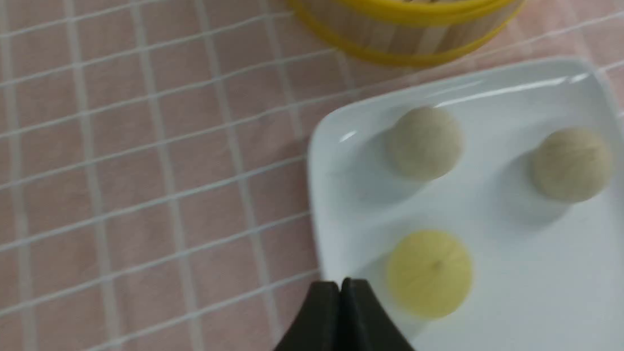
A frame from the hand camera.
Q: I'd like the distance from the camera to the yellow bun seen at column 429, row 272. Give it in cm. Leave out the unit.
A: 30.2
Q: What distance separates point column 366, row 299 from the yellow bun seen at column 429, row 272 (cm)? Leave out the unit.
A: 21.0
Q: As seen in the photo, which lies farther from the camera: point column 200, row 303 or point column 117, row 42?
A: point column 117, row 42
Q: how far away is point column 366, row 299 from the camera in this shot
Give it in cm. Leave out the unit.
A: 10.3
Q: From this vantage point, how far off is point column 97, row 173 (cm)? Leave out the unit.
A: 37.0
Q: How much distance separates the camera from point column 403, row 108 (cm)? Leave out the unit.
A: 37.4
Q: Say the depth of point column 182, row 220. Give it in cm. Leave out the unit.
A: 36.2
